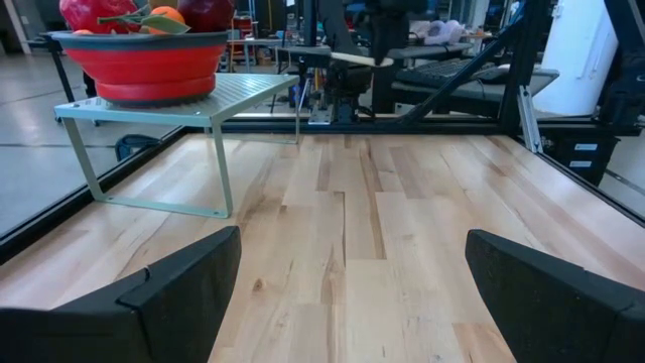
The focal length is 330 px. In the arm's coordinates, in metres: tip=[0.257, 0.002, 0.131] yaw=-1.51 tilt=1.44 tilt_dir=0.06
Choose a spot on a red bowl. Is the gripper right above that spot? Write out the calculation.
Red bowl: at (151, 70)
Where the gripper would land: below the picture
Error right in the picture ≈ -0.221 m
Error up in the picture ≈ 0.325 m
Picture right, in the arm's axes = (cos(yaw), sin(yaw)) = (cos(-1.51), sin(-1.51)) = (0.061, -0.998)
Picture up, in the arm's axes = (-sin(yaw), cos(yaw)) = (0.998, 0.061)
Move = error right × picture right + error up × picture up = -0.221 × (0.061, -0.998) + 0.325 × (0.998, 0.061) = (0.311, 0.240) m
Target = tip + move = (0.257, 0.002) + (0.311, 0.240) = (0.568, 0.242) m
Distance to move = √(0.311² + 0.240²) = 0.393 m
Lined up (within 0.02 m)? 0.393 ≥ 0.02, so no
